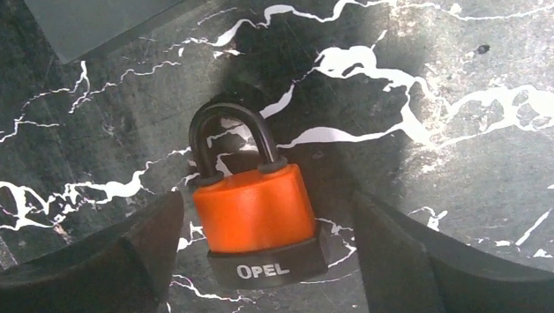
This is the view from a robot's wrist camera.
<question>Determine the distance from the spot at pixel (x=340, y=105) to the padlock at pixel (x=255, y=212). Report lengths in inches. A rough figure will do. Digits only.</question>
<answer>2</answer>
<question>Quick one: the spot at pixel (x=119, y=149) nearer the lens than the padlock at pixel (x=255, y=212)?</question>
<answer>no</answer>
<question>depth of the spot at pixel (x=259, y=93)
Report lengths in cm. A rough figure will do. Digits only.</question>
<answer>14</answer>
